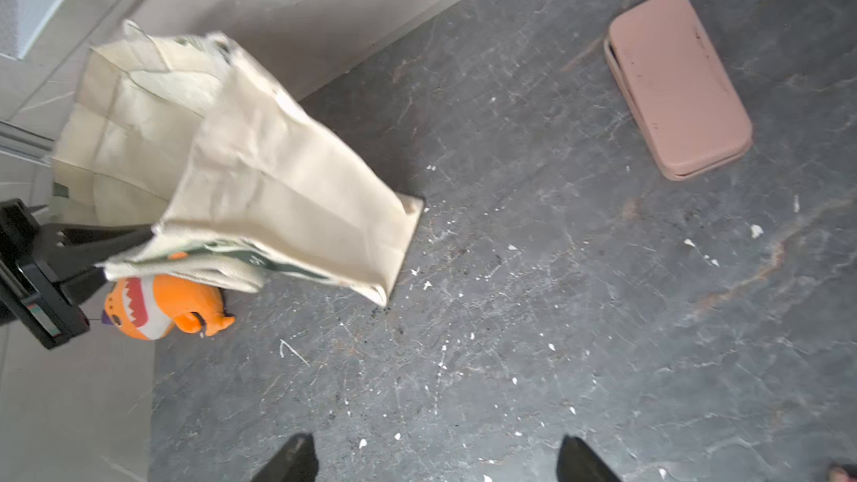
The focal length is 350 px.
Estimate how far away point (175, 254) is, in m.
0.26
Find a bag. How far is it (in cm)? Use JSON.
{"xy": [214, 137], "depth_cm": 24.3}
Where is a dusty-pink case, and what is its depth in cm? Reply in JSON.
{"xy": [672, 78], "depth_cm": 32.3}
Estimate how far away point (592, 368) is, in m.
0.33
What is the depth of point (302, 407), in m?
0.48
